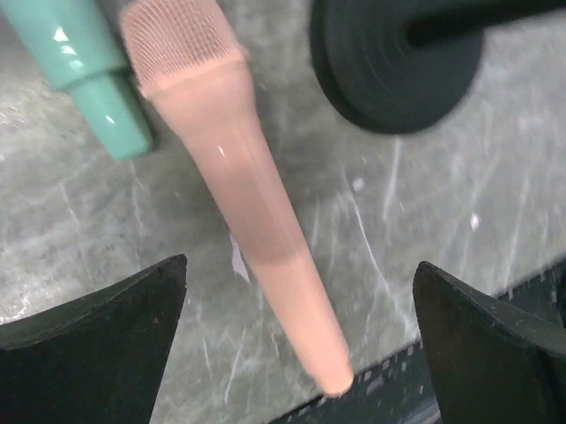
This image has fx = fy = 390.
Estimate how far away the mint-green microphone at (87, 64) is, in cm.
15.2
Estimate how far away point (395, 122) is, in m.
0.232
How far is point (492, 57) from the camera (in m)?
0.265
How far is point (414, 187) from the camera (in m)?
0.264
